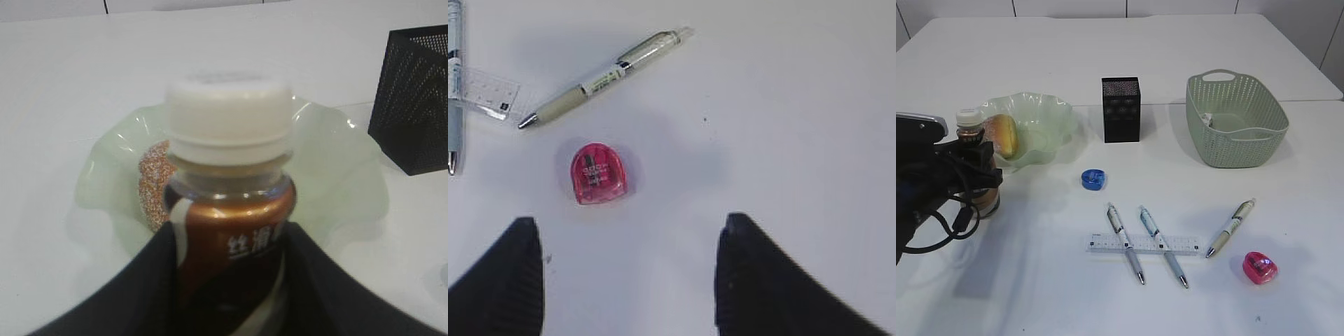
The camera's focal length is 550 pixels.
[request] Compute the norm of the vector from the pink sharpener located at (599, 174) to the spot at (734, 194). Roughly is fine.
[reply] about 4in
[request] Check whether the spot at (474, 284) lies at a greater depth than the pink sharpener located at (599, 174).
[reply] no
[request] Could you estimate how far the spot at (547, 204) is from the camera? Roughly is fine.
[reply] about 15in
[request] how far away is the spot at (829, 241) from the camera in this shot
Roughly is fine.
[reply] about 16in
